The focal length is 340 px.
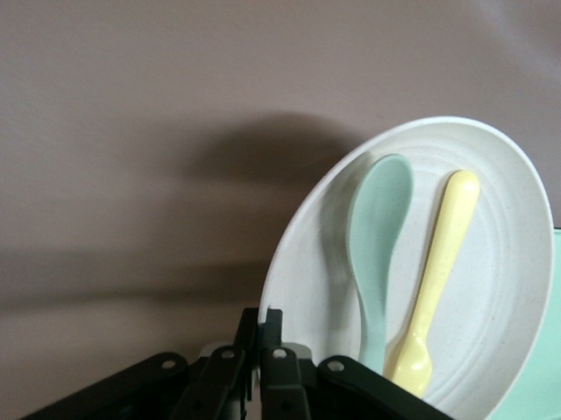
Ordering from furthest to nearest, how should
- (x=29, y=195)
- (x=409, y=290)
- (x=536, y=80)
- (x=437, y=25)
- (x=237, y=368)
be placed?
(x=536, y=80) > (x=437, y=25) > (x=409, y=290) > (x=29, y=195) > (x=237, y=368)

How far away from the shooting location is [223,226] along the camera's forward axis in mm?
214

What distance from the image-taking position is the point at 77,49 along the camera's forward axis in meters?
0.167

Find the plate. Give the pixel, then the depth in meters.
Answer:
[504,289], 0.224 meters

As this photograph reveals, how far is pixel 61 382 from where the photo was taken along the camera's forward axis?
196mm

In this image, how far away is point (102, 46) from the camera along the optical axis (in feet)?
0.559

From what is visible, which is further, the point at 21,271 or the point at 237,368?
the point at 21,271

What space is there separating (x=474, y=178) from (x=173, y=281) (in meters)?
0.189

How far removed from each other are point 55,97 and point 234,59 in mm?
95

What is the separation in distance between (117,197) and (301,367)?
13.5 centimetres

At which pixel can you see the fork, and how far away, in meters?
(438,262), 0.201 meters

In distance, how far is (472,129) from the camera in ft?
0.569

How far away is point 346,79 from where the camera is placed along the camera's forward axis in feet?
0.741

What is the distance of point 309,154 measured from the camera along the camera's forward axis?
0.744ft

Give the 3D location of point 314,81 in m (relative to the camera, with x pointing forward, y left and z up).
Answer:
(0.217, -0.020, 0.085)

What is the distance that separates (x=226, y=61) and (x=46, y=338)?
18.6 centimetres

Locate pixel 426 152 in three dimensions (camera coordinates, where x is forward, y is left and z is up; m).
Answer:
(0.183, -0.078, 0.033)

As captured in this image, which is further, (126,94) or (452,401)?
(452,401)

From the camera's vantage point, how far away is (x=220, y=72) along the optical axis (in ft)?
0.638
